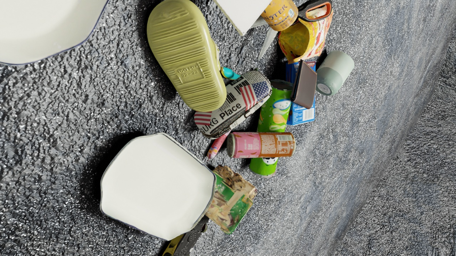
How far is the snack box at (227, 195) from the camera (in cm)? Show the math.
Edge pixels: (241, 176), (210, 219)
True size ~ 12.0 cm
Size in the image = sqrt((241 - 210)**2 + (219 - 176)**2) = 53 px
Focal length ~ 330 px
Depth = focal length * true size / size in the image = 330 * 12.0 / 53 = 74.7 cm
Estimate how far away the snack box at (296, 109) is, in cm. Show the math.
Edge pixels: (298, 62), (298, 124)
True size ~ 15.9 cm
Size in the image = 124 - 62 = 62 px
Depth = focal length * true size / size in the image = 330 * 15.9 / 62 = 84.6 cm
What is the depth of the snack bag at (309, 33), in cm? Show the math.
Edge pixels: (278, 37), (331, 20)
True size ~ 13.4 cm
Size in the image = sqrt((331 - 278)**2 + (37 - 20)**2) = 56 px
Depth = focal length * true size / size in the image = 330 * 13.4 / 56 = 79.0 cm
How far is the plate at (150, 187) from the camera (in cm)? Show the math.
Edge pixels: (113, 158), (200, 219)
True size ~ 19.3 cm
Size in the image = sqrt((200 - 113)**2 + (219 - 158)**2) = 106 px
Depth = focal length * true size / size in the image = 330 * 19.3 / 106 = 60.1 cm
